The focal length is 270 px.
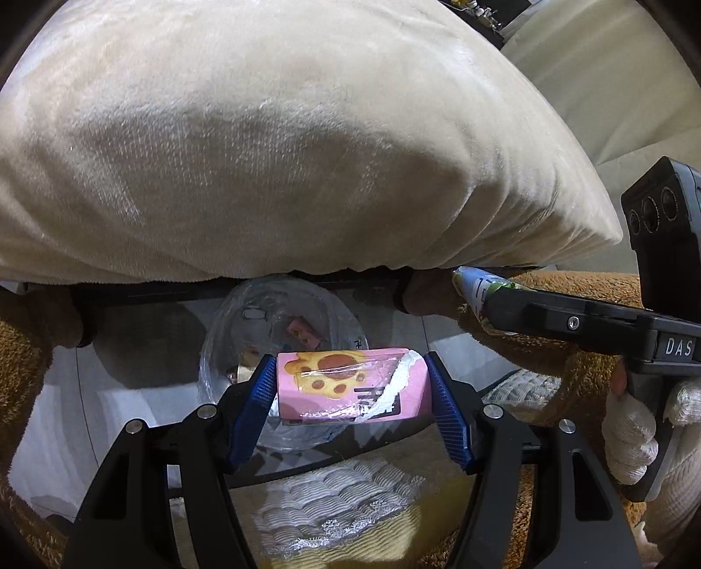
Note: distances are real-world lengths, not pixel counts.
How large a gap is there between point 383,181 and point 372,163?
14mm

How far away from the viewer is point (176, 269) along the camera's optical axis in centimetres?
14.5

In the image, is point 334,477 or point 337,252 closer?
point 337,252

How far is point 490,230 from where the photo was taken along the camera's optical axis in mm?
206

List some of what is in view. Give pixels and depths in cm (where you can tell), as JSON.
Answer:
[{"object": "clear bag", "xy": [281, 315]}, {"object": "big cream pillow", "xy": [281, 145], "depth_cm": 8.9}, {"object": "white glove", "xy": [631, 438]}, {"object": "pink wrapper", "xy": [353, 385], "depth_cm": 9.8}]

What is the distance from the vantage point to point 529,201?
17.3 cm

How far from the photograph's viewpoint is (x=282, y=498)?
0.889ft

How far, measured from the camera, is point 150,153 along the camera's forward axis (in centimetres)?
6.8

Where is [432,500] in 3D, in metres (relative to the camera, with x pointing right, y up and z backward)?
(0.089, -0.230, -0.224)

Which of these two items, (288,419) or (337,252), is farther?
(337,252)

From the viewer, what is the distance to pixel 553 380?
47.5 centimetres

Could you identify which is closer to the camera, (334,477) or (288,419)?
(288,419)

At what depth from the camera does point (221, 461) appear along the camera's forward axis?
0.191ft

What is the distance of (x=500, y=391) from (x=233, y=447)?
0.624 meters

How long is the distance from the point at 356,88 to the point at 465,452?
0.135m

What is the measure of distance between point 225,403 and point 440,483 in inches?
11.59

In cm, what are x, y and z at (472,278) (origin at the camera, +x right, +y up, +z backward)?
(6.1, 0.7, -12.9)

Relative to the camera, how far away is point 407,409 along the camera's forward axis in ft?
0.320
